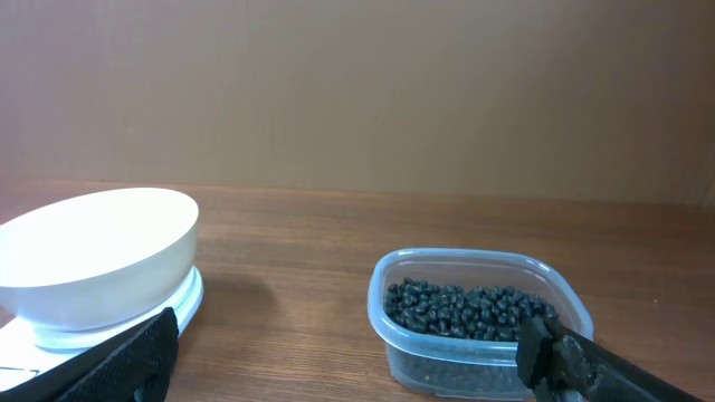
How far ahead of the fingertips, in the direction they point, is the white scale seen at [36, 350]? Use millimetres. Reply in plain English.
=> The along-axis distance from the fingertips to the white scale seen at [36, 350] works out to 143 mm.
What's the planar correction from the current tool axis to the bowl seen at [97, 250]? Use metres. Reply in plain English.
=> In the gripper's own frame, pointing the fingers straight at the bowl seen at [97, 250] calls for a shift of 0.269 m to the left and 0.133 m down.
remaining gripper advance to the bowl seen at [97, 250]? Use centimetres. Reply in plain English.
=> The remaining forward travel before the fingers are even with the bowl seen at [97, 250] is 24.6 cm.
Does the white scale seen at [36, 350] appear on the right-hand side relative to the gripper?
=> No.
